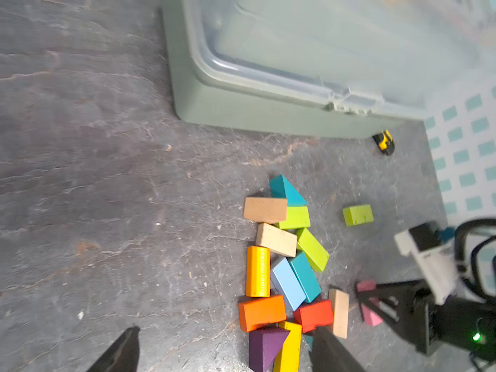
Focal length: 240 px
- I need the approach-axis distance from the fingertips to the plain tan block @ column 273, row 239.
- 0.210 metres
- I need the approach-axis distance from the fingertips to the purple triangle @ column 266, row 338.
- 0.118 metres
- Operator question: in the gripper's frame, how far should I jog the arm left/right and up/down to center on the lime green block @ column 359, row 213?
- right by 0.235 metres, then down by 0.109 metres
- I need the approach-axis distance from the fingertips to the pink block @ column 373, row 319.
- 0.206 metres
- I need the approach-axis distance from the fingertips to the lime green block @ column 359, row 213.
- 0.308 metres
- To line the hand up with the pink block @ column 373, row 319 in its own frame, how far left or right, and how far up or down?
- right by 0.239 metres, then down by 0.236 metres
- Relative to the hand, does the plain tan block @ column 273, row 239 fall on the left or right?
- right
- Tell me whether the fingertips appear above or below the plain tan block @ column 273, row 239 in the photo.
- below
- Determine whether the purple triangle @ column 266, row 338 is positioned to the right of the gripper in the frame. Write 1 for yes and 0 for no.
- 1
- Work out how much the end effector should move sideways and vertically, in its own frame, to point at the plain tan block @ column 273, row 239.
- right by 0.066 metres, then down by 0.094 metres
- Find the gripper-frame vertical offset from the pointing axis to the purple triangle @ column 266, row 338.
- down by 0.160 metres
